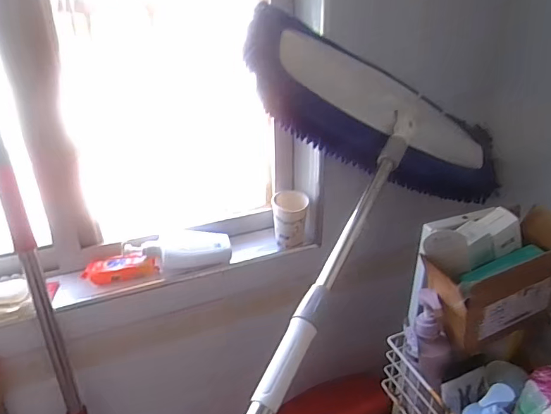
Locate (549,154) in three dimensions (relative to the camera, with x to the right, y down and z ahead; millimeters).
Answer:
(397, -75, 614)

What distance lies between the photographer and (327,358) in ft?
3.03

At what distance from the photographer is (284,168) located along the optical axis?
0.85 meters

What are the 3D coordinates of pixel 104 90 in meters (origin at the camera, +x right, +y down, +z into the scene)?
(-0.313, -0.213, 0.813)

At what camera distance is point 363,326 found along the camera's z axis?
908 mm

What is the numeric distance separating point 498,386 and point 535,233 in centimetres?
24.9

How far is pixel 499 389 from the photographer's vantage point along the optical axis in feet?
1.87

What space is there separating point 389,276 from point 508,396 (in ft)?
1.15

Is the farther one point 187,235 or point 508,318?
point 187,235

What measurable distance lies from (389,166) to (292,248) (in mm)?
273

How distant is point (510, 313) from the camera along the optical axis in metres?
0.63

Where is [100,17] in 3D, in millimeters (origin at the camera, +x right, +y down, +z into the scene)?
(-304, -330, 774)

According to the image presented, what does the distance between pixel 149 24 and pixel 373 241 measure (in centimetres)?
59.8

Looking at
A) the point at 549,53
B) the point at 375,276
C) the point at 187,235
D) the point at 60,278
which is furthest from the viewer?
the point at 375,276

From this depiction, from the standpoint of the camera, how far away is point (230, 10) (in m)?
0.85

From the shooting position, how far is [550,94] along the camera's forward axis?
23.80 inches

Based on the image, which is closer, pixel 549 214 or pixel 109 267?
pixel 549 214

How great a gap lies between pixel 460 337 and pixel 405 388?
13.8 cm

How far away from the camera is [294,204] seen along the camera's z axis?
821mm

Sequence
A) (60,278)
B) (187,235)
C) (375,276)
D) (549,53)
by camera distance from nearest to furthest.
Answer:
(549,53), (60,278), (187,235), (375,276)

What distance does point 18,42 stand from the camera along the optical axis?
1.989 feet

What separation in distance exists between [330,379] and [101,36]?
0.80 meters

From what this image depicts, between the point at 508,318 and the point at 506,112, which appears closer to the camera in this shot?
the point at 508,318
